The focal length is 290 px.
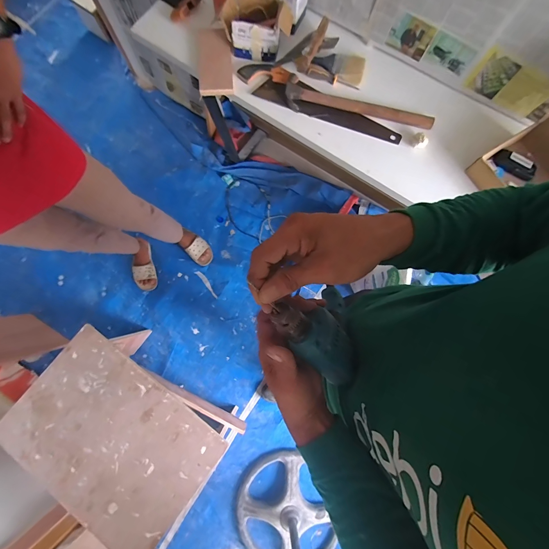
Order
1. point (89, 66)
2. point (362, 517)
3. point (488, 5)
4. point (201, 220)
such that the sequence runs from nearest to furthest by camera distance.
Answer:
point (362, 517) < point (488, 5) < point (201, 220) < point (89, 66)

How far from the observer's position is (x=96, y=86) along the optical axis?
1.693 m

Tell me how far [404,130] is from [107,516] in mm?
1412

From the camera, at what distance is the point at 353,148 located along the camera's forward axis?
0.814m

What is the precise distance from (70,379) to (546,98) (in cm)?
160.2

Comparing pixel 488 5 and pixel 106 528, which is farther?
pixel 106 528

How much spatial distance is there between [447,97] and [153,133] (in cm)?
150.6

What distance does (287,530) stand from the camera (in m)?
1.224

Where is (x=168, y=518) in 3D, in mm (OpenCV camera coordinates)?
(-314, 723, 851)

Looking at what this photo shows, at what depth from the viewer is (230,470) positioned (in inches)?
53.17

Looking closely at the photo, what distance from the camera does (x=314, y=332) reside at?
33.7 cm

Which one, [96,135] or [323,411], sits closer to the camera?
[323,411]

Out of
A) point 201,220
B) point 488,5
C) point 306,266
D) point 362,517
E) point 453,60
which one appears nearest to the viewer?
point 306,266

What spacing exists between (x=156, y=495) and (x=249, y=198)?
1.315 m

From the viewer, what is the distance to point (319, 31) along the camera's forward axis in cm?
82.7

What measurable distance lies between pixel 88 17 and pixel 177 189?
4.166ft

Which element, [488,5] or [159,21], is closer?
[488,5]

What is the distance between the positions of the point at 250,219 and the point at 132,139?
2.796 ft

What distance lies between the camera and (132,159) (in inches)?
64.92

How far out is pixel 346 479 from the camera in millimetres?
337

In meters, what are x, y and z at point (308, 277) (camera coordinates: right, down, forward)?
(0.032, 0.002, 0.268)

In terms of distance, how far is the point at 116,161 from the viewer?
5.368 feet

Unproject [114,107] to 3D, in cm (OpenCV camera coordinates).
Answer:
(-94.3, -98.2, 168.9)
